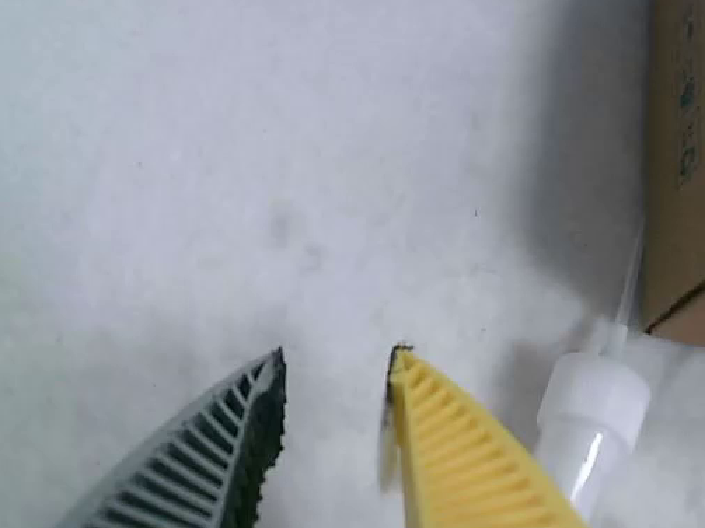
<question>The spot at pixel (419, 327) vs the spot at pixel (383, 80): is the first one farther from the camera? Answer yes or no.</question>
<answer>no</answer>
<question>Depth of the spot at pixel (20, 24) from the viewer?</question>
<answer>From where the picture was taken, the spot at pixel (20, 24) is about 23.8 cm away.</answer>
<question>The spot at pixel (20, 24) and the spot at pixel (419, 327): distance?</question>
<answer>The distance from the spot at pixel (20, 24) to the spot at pixel (419, 327) is 18.8 cm.</answer>
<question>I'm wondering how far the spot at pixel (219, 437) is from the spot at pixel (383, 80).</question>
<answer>As the crow flies, the spot at pixel (383, 80) to the spot at pixel (219, 437) is 16.5 cm.</answer>
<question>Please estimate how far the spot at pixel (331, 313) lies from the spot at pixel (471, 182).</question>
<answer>The Euclidean distance from the spot at pixel (331, 313) to the spot at pixel (471, 182) measures 6.9 cm.</answer>
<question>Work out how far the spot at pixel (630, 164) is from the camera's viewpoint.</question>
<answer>The z-distance from the camera to the spot at pixel (630, 164) is 22.3 cm.</answer>
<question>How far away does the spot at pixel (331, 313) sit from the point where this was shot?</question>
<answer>The camera is separated from the spot at pixel (331, 313) by 19.0 cm.</answer>
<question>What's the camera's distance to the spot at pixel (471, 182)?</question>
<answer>Measured from the camera, the spot at pixel (471, 182) is 21.7 cm away.</answer>
